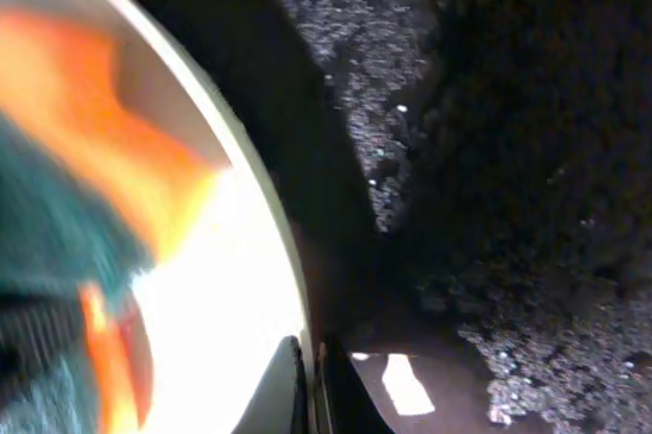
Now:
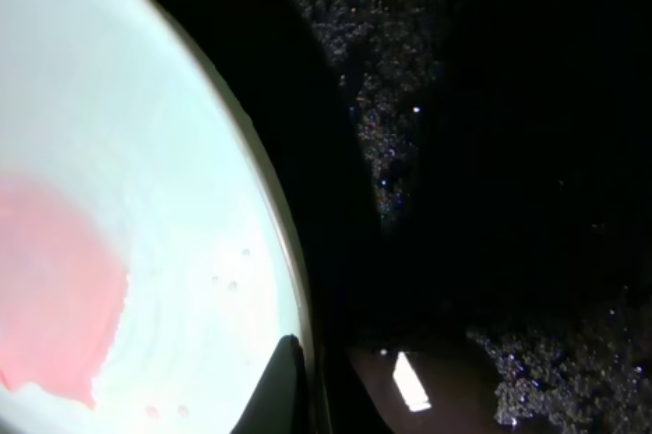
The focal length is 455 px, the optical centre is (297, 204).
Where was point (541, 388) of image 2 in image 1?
[533, 385]
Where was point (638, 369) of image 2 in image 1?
[629, 364]
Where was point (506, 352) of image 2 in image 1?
[498, 350]
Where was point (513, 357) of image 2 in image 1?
[505, 355]
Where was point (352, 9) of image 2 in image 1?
[338, 9]
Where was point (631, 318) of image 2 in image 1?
[621, 314]
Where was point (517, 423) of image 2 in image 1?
[510, 421]
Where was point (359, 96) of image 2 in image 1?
[346, 96]
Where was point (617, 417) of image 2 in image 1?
[610, 413]
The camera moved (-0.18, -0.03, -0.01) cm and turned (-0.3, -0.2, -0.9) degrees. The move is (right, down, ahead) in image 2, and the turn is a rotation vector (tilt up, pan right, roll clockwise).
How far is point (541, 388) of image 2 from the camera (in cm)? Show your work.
Same point in image 1: (533, 385)
Lens distortion: small
Without the rotation = (533, 385) rotated by (0.3, 0.2, 0.9) degrees = (532, 386)
Parallax in x = 532 - 541 = -9 px, too small to triangulate
Estimated depth: about 8.8 cm
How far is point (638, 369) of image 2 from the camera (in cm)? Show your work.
Same point in image 1: (629, 364)
Lens distortion: small
Without the rotation = (629, 364) rotated by (0.3, 0.2, 0.9) degrees = (628, 367)
Parallax in x = 628 - 638 = -10 px
Pixels from centre = 628 - 297 = 331 px
Depth = (focal length * move right - pixels from centre * move ahead) / parallax = (455 * (-0.18) - 331 * (-0.01)) / (-10) = (-81.9 - (-3.31)) / (-10) = -78.59 / (-10) = 7.9 cm
